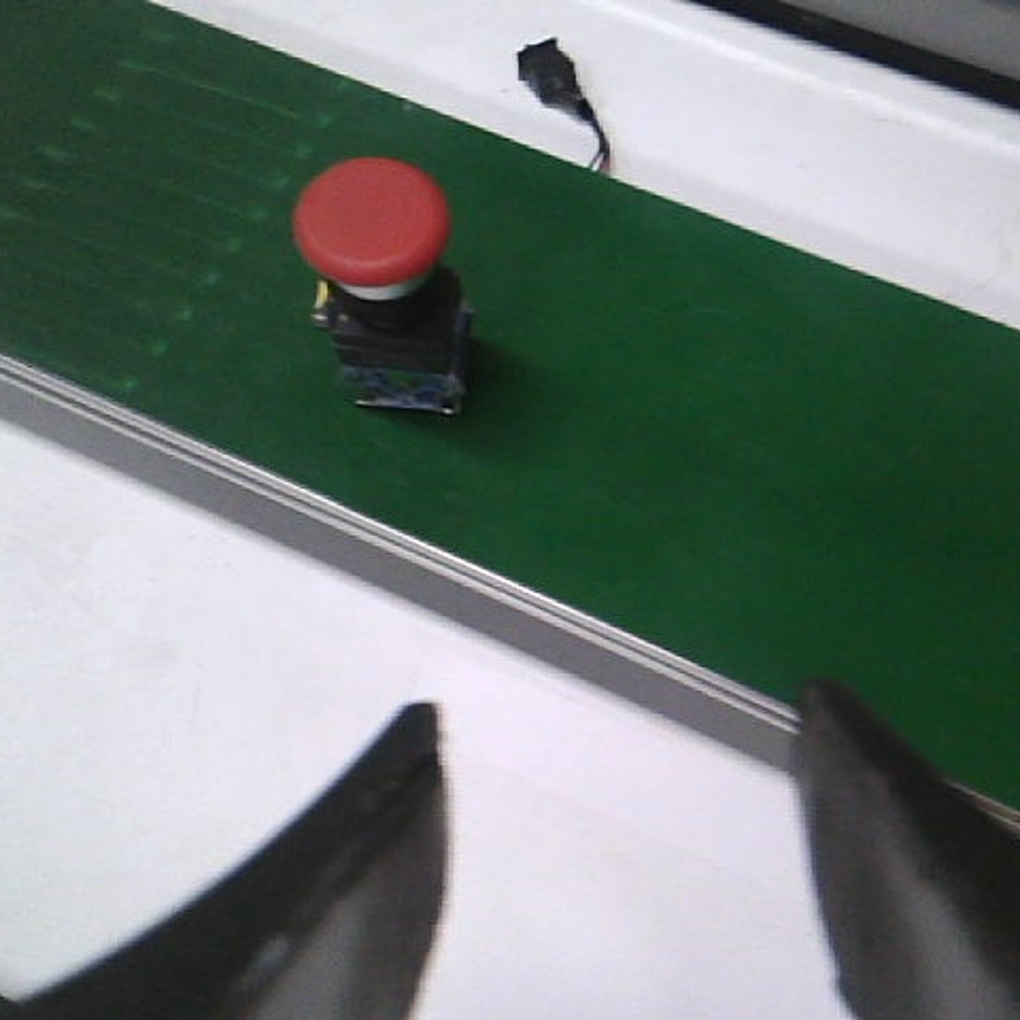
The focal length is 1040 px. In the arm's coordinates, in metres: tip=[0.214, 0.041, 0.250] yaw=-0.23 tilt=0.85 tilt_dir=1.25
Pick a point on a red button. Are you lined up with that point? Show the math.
Red button: pixel (381, 273)
Going straight down, the gripper lands at: (562, 950)
Gap right in the image ≈ -0.049 m
Gap up in the image ≈ 0.132 m
Image right, in the arm's axes = (cos(yaw), sin(yaw)) = (cos(-0.23), sin(-0.23)) = (0.974, -0.228)
Image up, in the arm's axes = (-sin(yaw), cos(yaw)) = (0.228, 0.974)
Move = gap right * image right + gap up * image up = -0.049 * (0.974, -0.228) + 0.132 * (0.228, 0.974) = (-0.018, 0.140) m
Target = tip + move = (0.214, 0.041) + (-0.018, 0.140) = (0.196, 0.181) m
Distance to move = sqrt((-0.018)^2 + 0.140^2) = 0.141 m
Lined up (within 0.02 m)? 0.141 >= 0.02, so no
